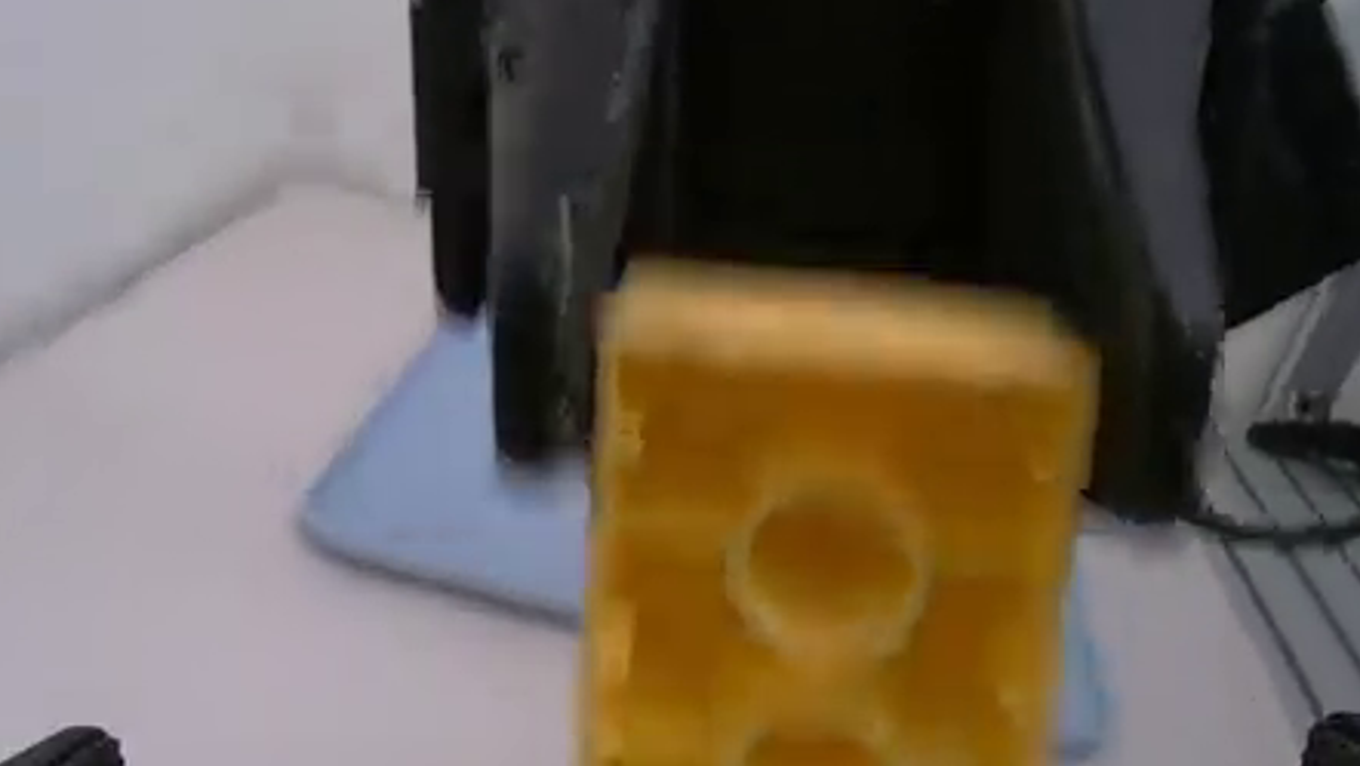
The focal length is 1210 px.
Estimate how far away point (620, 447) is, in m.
0.07
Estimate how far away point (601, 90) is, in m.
0.09
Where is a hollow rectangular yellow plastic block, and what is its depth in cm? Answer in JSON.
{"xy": [844, 456], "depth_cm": 7.7}
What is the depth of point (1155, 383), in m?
0.07
